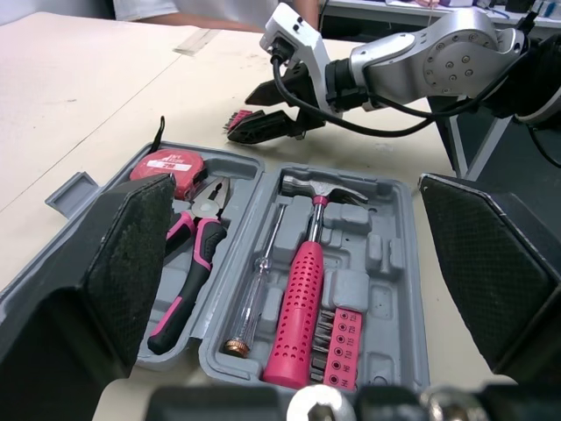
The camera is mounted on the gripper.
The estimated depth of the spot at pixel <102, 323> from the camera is 6 cm.
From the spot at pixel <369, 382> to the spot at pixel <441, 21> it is 27 cm.
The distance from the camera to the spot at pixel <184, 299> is 21 cm.
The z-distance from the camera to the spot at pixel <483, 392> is 5 cm.
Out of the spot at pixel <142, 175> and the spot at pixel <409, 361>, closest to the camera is the spot at pixel <409, 361>.
